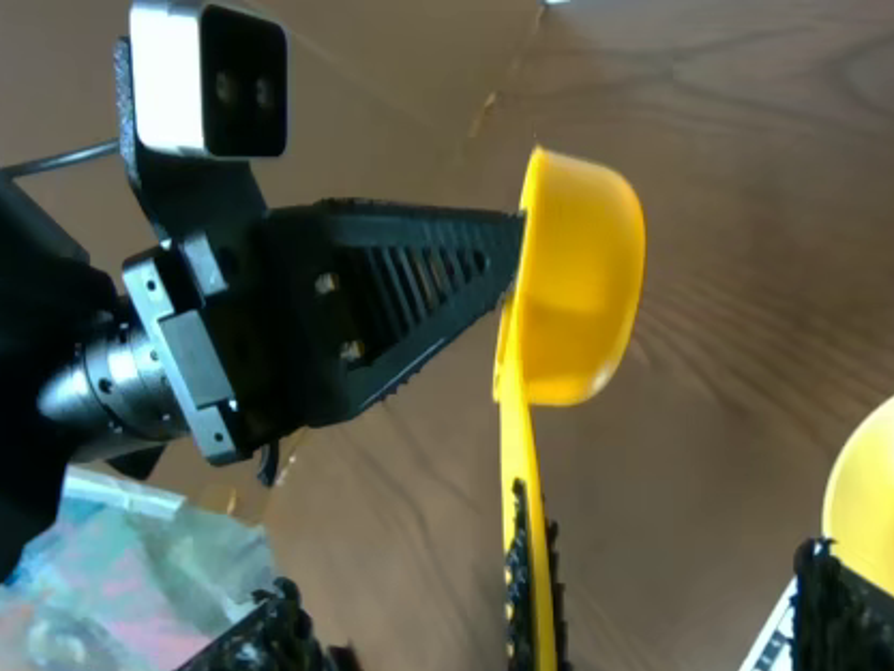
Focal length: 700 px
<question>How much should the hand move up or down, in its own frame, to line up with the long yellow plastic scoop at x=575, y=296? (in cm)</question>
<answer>2.2 up</answer>
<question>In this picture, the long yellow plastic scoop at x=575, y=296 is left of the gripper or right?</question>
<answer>right</answer>
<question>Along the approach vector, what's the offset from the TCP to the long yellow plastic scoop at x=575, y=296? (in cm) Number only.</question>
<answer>8.3</answer>
